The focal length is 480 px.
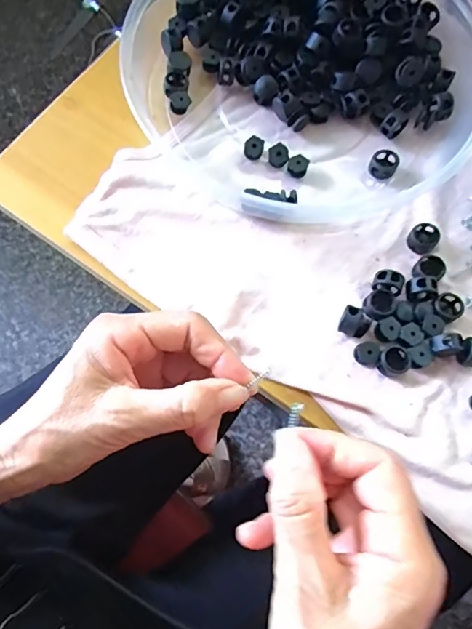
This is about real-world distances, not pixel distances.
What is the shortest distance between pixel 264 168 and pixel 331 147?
0.165 ft

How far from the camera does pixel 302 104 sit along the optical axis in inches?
13.36

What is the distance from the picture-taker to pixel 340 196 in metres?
0.334

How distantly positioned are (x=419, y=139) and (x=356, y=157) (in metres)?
0.045

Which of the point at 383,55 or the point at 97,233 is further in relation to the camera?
the point at 383,55

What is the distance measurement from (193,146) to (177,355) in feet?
0.528

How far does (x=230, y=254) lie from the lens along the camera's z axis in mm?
310

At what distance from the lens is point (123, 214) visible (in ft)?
1.003

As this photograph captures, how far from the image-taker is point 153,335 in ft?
0.739

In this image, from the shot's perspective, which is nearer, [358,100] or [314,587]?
[314,587]

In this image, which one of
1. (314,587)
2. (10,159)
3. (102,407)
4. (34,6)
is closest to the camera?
(314,587)

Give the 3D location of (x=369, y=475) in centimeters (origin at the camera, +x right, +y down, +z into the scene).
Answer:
(5.3, 6.6, 19.9)

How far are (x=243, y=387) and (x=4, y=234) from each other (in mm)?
806

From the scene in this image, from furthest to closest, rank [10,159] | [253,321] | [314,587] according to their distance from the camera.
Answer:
[10,159] > [253,321] > [314,587]

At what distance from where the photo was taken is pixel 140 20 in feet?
1.083

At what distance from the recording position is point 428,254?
1.042ft

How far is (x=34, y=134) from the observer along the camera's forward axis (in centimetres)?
32.8

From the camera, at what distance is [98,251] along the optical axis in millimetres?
297

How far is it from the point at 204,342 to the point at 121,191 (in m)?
0.137

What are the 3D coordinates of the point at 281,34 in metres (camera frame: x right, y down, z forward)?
(0.028, -0.186, 0.344)

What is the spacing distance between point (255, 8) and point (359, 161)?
128 mm

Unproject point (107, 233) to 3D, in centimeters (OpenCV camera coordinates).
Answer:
(-8.3, -5.1, 30.0)

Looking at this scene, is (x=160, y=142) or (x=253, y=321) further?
(x=160, y=142)
